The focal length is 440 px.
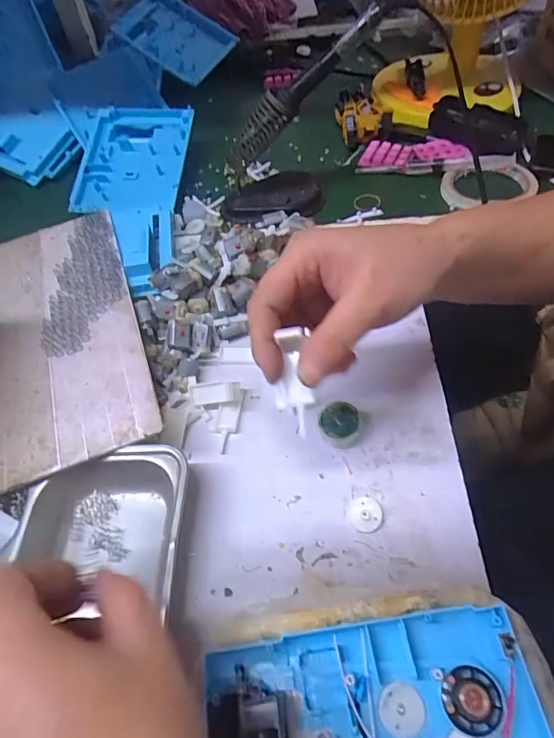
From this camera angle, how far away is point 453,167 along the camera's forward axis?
0.502 metres

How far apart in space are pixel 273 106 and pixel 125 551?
1.329ft

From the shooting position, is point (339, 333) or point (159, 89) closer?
point (339, 333)

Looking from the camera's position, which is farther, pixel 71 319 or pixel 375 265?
pixel 71 319

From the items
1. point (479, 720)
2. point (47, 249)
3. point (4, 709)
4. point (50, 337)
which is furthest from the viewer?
point (47, 249)

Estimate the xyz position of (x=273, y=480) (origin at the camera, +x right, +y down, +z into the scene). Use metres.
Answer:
(-0.002, 0.084, 0.333)

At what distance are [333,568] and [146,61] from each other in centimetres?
76.6

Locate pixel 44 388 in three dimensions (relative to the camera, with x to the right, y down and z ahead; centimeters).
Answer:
(-18.3, 1.6, 35.1)

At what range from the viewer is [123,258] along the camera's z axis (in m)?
0.430

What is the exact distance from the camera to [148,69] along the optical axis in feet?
2.308

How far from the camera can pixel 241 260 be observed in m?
0.409

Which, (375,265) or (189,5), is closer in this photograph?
(375,265)

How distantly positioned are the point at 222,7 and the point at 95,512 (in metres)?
0.795

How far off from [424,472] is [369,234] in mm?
179

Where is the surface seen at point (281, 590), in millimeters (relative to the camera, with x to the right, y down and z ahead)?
(3, 145, 289)

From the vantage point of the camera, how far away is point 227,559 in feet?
1.004

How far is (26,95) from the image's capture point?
2.450 feet

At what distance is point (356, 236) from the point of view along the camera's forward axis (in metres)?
0.242

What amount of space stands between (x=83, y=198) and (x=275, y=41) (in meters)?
0.504

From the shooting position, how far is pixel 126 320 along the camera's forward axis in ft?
1.255

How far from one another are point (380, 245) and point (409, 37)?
2.442ft

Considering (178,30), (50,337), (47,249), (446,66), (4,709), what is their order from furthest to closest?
(178,30), (446,66), (47,249), (50,337), (4,709)

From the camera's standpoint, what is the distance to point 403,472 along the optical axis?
32.6 cm
